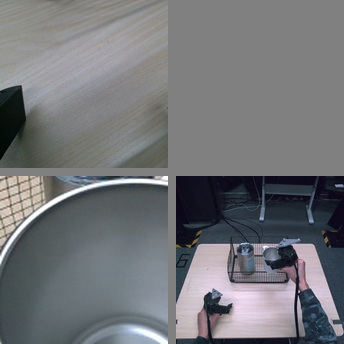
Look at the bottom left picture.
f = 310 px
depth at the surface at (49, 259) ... 104 millimeters
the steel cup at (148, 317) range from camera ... 128 millimeters
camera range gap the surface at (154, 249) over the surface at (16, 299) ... 22 millimeters
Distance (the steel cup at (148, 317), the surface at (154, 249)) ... 30 millimeters
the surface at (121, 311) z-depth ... 129 millimeters
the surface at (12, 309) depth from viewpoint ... 91 millimeters
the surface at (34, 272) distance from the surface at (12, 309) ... 14 millimeters
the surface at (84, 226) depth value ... 107 millimeters
